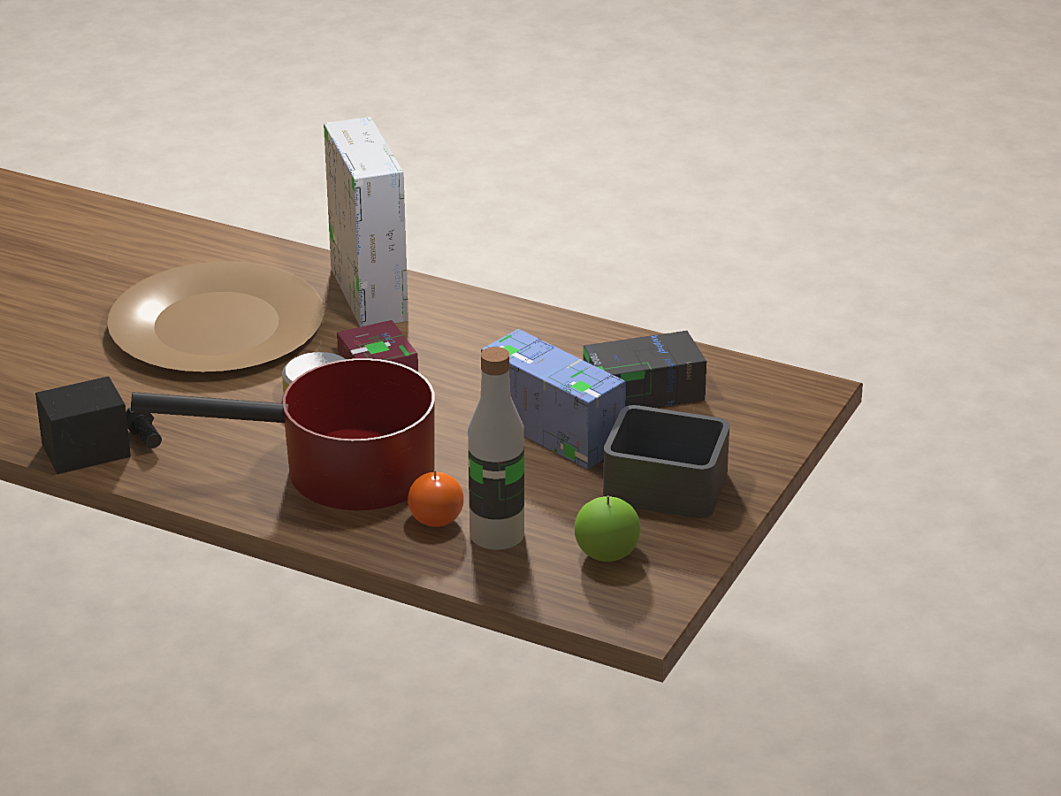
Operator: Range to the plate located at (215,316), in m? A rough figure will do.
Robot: 3.1
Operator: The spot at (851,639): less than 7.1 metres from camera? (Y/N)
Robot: Y
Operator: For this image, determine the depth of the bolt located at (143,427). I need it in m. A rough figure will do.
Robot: 2.9
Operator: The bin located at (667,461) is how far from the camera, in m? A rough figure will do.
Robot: 2.8
